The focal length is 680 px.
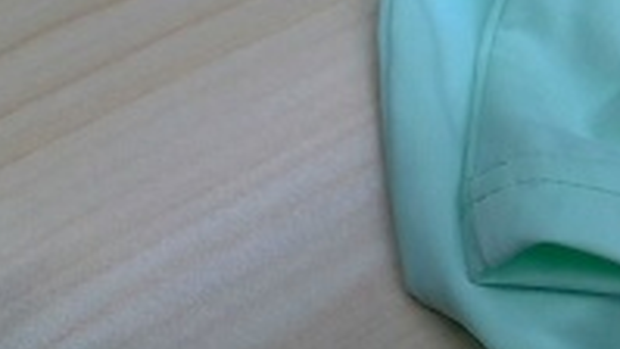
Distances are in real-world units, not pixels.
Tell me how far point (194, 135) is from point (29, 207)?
0.104 ft

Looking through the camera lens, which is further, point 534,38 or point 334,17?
point 334,17

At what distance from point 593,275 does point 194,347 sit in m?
0.059

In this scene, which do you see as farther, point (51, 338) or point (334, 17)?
point (334, 17)

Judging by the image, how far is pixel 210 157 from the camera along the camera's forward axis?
12.1cm

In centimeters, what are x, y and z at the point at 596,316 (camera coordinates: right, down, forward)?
(3.9, 2.0, 9.4)

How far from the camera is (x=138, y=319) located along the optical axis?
0.342 feet

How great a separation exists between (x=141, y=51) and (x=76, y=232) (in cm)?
4.1

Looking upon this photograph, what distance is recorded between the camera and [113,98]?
0.418ft

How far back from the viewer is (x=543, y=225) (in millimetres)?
96

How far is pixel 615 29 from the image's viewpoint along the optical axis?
120 mm

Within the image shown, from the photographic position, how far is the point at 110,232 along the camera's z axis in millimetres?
112

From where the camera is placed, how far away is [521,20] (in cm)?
12.1

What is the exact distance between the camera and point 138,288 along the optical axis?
10.7cm

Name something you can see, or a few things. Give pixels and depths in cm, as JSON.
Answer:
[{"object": "pale wood-grain table", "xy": [57, 101], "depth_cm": 12.7}]

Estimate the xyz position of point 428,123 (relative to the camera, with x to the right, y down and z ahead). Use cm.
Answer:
(1.8, -0.8, 11.1)
